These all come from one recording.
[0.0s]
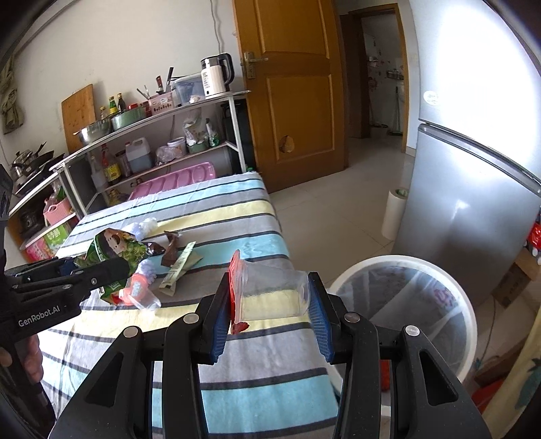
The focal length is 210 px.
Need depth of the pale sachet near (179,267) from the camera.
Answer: 25.1 centimeters.
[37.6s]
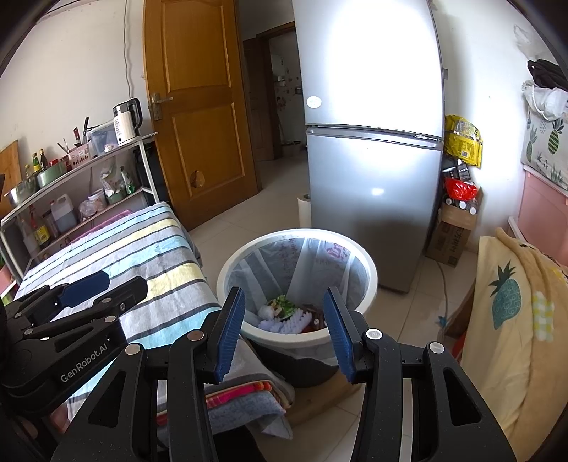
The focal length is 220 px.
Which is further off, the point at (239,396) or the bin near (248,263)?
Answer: The bin near (248,263).
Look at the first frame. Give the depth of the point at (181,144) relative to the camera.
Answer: 120.7 centimeters.
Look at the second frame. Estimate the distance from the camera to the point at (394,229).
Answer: 68.7 centimeters.
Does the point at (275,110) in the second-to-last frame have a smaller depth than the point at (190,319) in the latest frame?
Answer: No.
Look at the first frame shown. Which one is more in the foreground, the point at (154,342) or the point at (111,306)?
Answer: The point at (154,342).
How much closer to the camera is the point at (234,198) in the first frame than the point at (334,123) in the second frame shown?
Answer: 23.0 centimeters.
